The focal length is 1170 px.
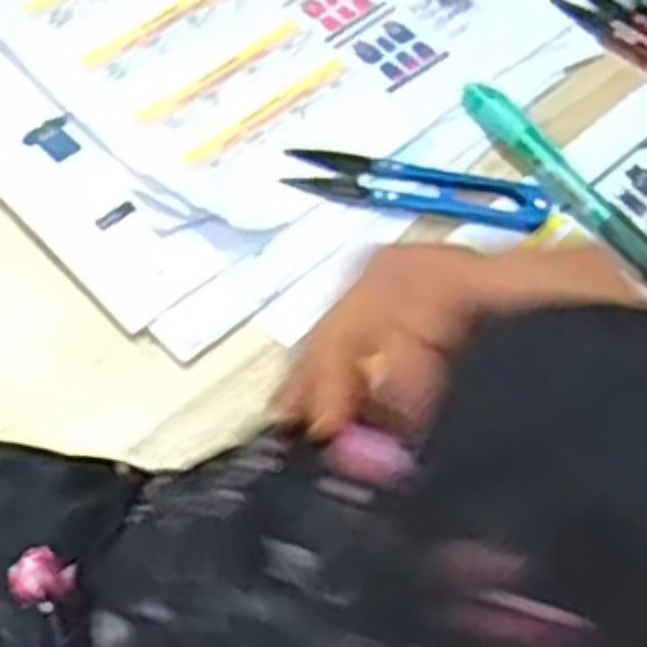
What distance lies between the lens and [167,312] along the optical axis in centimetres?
42.1

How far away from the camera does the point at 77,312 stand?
41.8cm

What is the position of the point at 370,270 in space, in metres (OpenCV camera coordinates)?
(0.011, -0.013, 0.295)

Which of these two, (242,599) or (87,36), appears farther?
(87,36)

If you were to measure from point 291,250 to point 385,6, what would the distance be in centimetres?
13.3

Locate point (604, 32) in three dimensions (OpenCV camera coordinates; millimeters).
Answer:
(121, -125, 524)

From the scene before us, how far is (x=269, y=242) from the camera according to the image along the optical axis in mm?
442

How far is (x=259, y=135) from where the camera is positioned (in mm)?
468

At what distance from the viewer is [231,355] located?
41.5 centimetres

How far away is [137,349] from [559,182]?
179 mm

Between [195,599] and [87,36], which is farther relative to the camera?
[87,36]

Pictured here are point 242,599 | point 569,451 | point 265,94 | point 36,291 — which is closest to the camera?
point 569,451

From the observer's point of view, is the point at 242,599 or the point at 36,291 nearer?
the point at 242,599

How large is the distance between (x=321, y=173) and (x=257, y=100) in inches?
1.74

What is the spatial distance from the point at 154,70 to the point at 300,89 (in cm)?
6.0

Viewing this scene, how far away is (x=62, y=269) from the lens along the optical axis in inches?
16.74

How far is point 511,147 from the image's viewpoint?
47.9 centimetres

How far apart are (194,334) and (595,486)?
0.712 feet

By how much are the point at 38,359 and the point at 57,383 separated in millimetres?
12

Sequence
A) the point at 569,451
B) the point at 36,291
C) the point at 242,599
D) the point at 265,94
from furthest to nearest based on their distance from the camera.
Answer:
the point at 265,94 → the point at 36,291 → the point at 242,599 → the point at 569,451

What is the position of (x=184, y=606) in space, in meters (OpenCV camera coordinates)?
(-0.037, 0.076, 0.308)

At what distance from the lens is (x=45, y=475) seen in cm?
35.7

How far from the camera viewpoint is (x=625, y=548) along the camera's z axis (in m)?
0.22
